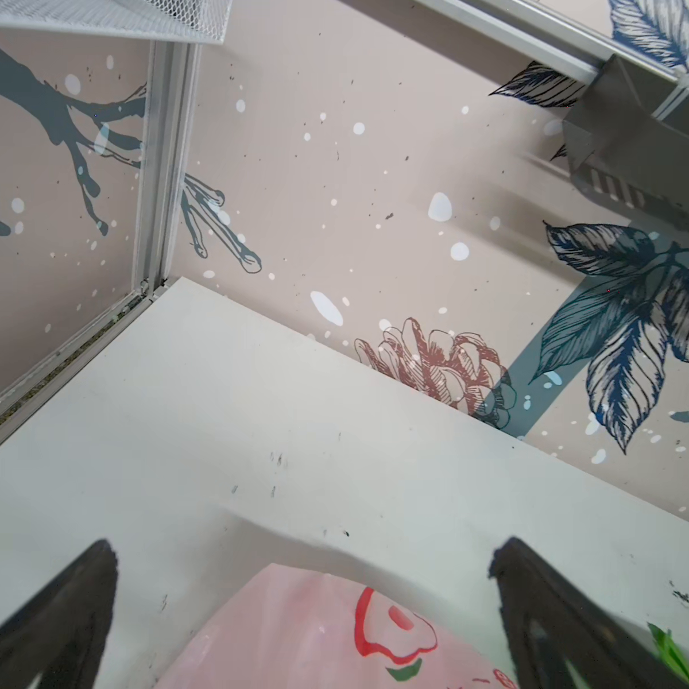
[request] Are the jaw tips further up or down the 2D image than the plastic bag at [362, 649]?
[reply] up
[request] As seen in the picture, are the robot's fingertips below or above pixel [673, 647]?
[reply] above
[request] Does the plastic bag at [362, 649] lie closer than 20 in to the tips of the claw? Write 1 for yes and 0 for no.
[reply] 1
